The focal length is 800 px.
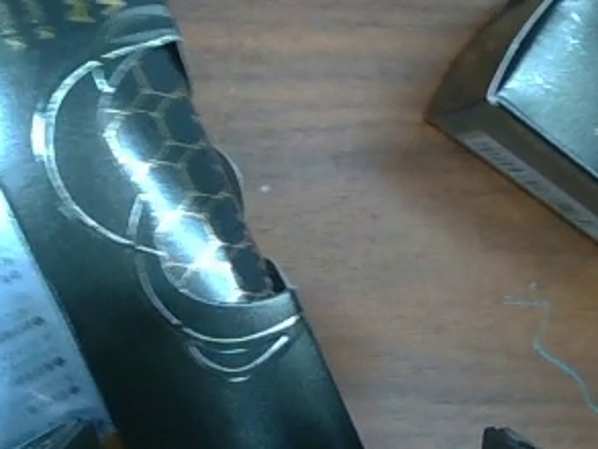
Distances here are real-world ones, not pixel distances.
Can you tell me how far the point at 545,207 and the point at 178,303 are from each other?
110 millimetres

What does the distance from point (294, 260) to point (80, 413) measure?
0.067 m

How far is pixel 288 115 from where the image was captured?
0.197 metres

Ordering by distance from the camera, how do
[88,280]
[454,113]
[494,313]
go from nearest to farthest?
1. [88,280]
2. [454,113]
3. [494,313]

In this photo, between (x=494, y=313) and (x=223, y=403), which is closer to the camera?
(x=223, y=403)

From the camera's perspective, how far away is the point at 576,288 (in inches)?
8.19

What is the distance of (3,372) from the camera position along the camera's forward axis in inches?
5.75

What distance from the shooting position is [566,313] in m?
0.207

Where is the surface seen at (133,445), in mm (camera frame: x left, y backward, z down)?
(30, -139, 39)

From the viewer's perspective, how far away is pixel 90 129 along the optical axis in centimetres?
14.2

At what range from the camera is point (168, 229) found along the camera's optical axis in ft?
0.463

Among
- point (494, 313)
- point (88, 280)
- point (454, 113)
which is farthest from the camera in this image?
point (494, 313)

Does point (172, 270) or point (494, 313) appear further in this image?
point (494, 313)

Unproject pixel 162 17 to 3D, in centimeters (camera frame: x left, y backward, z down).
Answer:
(2.4, -14.6, -3.6)

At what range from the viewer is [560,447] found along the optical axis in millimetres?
205

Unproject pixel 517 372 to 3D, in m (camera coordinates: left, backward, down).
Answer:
(-0.057, -0.204, 0.039)

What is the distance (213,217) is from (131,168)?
0.016 m

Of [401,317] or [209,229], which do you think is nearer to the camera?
[209,229]

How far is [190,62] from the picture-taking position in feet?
0.636

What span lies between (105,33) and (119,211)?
1.21 inches

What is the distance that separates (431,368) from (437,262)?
27 millimetres

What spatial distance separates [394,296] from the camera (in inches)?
7.84
